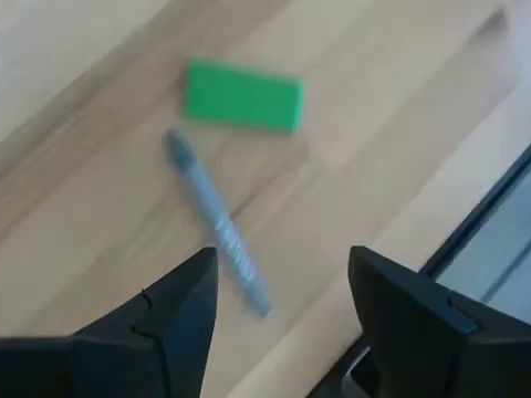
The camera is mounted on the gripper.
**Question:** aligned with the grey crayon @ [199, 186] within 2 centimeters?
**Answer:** no

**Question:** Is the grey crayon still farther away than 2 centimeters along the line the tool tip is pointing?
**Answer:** yes

